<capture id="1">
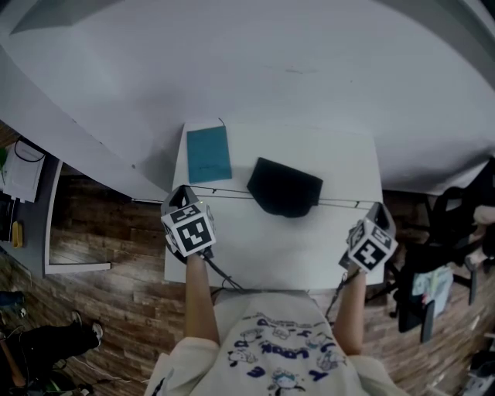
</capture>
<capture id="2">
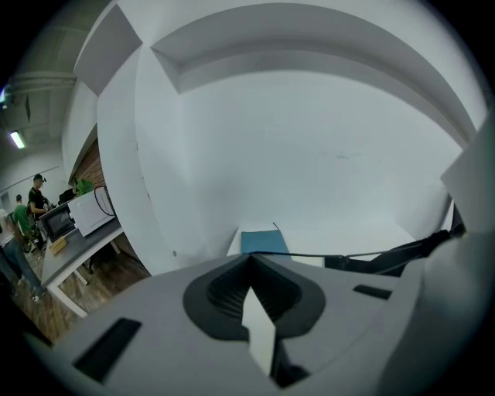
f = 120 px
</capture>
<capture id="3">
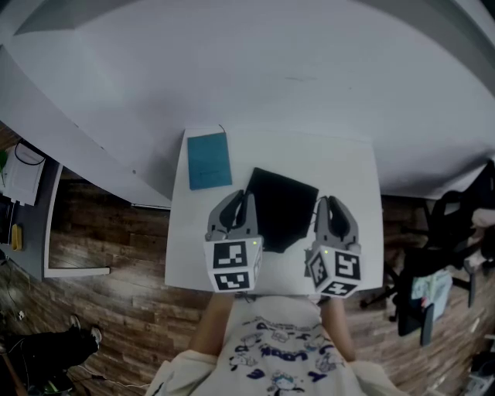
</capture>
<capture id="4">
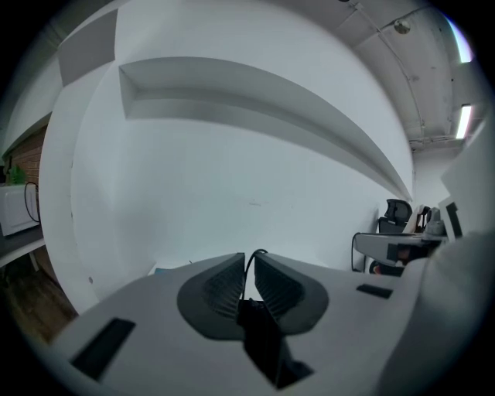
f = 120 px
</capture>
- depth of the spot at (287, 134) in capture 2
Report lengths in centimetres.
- Maybe 30.8 centimeters.
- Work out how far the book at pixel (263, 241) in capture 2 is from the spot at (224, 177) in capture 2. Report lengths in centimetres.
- ~25.7 centimeters
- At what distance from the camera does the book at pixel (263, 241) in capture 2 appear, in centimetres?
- I'd estimate 37.4 centimeters.
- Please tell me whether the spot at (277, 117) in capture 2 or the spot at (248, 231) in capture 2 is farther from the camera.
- The spot at (248, 231) in capture 2 is farther.
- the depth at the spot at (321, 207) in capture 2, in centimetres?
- 37.4 centimeters.
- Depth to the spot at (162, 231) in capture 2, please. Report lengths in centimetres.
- I'd say 31.5 centimeters.
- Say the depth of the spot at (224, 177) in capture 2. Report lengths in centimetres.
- Somewhere near 40.0 centimeters.
